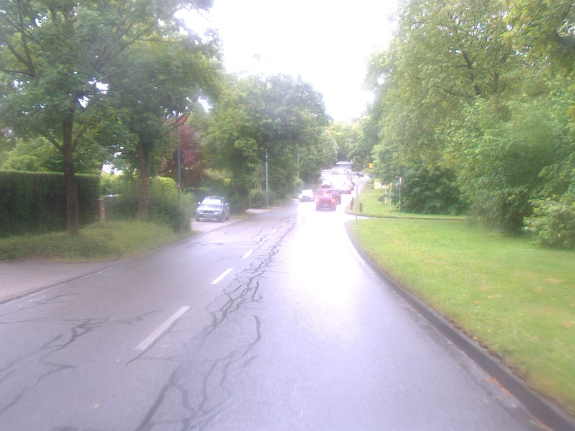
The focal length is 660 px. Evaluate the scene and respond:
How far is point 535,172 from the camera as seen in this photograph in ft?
77.2

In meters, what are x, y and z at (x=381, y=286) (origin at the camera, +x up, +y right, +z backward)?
(-1.37, 1.91, -13.51)

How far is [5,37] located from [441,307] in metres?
12.2

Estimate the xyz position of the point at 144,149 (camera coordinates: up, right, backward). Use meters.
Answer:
(2.61, -5.86, -27.41)

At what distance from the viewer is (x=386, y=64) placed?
37828 millimetres

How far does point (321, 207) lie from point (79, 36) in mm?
45471

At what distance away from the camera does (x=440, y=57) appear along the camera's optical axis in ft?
112

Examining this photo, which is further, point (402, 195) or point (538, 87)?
point (402, 195)

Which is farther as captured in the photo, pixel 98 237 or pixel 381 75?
pixel 381 75

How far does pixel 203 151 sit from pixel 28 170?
2513cm

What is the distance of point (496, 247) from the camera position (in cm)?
1965

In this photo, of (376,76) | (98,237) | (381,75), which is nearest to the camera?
(98,237)

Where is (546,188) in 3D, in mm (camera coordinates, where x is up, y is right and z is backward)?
(842, 8317, -21117)

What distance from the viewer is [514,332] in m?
7.04

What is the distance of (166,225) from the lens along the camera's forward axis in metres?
27.9

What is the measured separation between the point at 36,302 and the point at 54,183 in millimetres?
16286

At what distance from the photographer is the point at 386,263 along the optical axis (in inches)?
625

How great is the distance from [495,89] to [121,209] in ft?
76.9

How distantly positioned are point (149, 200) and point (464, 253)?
14195 mm

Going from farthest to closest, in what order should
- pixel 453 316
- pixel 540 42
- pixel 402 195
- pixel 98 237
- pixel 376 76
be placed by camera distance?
pixel 402 195 → pixel 376 76 → pixel 98 237 → pixel 540 42 → pixel 453 316

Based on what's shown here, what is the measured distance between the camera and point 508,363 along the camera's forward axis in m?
6.11

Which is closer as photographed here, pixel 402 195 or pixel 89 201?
pixel 89 201

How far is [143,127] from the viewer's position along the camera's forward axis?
26.2 m
